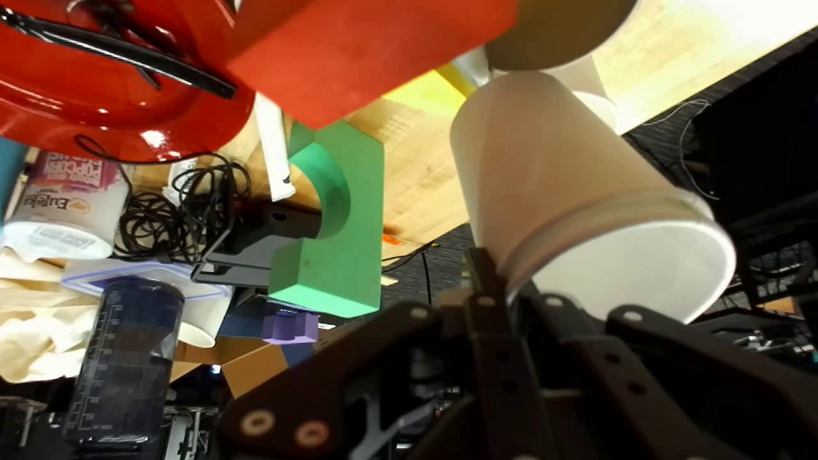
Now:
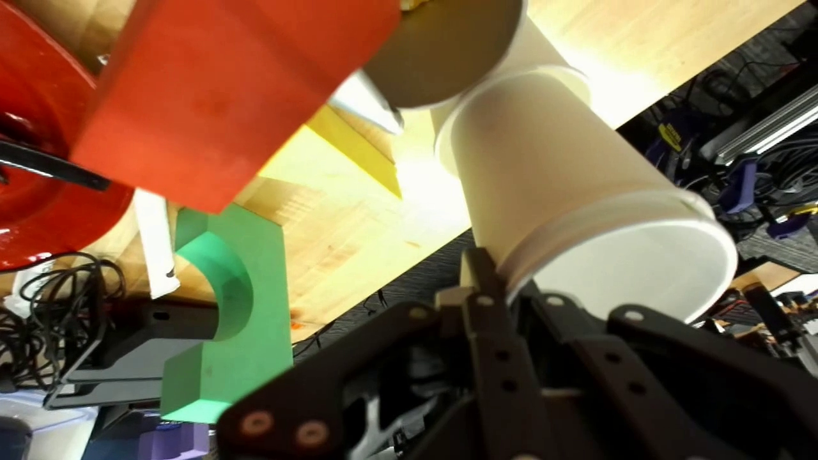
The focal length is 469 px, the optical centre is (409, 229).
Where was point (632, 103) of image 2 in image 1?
[787, 23]
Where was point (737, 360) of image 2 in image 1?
on the gripper
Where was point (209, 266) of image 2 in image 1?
[315, 174]
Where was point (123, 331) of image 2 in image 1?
[248, 225]
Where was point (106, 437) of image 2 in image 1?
[239, 313]
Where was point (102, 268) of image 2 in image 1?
[233, 170]
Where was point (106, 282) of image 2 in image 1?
[237, 183]
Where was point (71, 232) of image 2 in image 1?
[207, 135]
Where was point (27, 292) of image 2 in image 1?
[177, 185]
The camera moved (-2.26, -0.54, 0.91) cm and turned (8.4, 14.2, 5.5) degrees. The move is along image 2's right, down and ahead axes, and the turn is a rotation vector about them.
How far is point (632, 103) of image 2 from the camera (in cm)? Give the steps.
Same point in image 1: (787, 23)
Lens distortion: small
Without the rotation = (787, 23) rotated by (-8.4, -14.2, -5.5) degrees = (598, 99)
Parallax in x = 598 - 632 = -34 px
Pixels from centre = 598 - 409 = 189 px
Depth = (focal length * move right - pixels from centre * move ahead) / parallax = (469 * (-2.26) - 189 * 0.91) / (-34) = (-1059.94 - 171.99) / (-34) = -1231.93 / (-34) = 36.2 cm
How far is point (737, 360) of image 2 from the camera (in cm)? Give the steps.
Same point in image 1: it moves with the camera, so can't triangulate
Estimated depth ~ 10.3 cm
